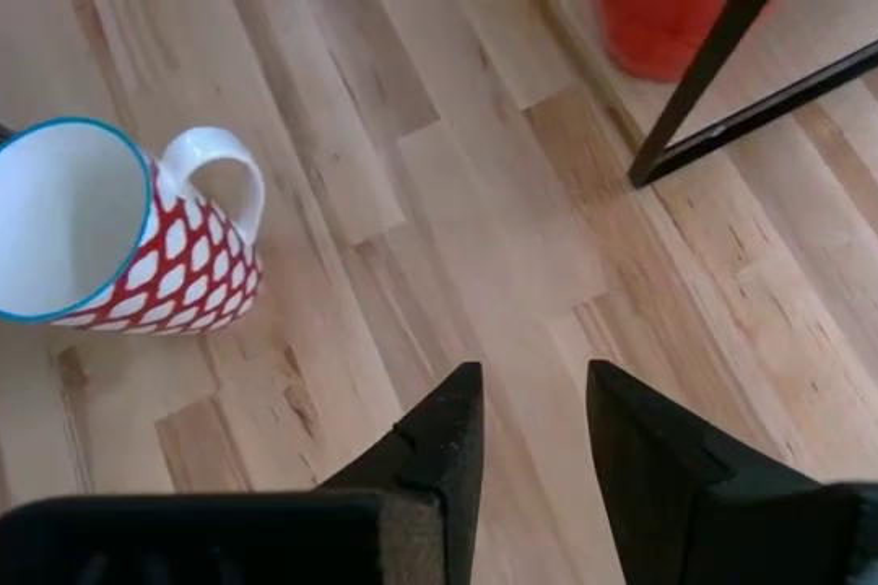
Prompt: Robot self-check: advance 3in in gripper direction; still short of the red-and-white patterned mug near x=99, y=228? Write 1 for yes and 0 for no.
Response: 1

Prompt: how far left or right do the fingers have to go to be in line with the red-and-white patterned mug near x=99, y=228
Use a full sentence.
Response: Centering the tool tip on the red-and-white patterned mug near x=99, y=228 calls for a sideways translation of 7.5in left.

